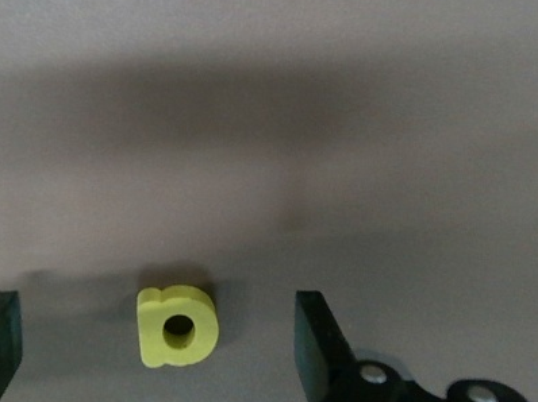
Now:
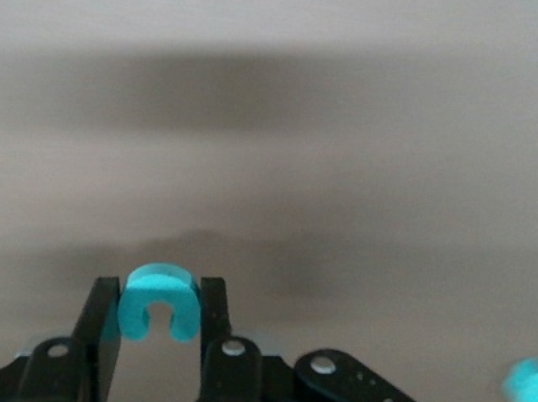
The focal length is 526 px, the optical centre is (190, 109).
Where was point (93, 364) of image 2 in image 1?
on the gripper
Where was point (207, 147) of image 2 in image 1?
out of view
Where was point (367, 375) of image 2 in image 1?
on the gripper
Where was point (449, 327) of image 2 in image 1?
out of view
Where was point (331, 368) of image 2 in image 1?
on the gripper
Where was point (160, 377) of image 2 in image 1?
out of view
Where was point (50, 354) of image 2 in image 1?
on the gripper
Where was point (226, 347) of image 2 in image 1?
on the gripper
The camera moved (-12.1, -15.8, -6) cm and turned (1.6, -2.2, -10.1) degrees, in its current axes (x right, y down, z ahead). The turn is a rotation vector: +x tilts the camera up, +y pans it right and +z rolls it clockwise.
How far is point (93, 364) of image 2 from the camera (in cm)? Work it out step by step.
Match in image 1: it moves with the camera, so can't triangulate
Depth ≈ 12.6 cm
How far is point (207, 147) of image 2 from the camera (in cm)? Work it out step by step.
Match in image 1: out of view, so can't triangulate
Depth ≈ 19.3 cm
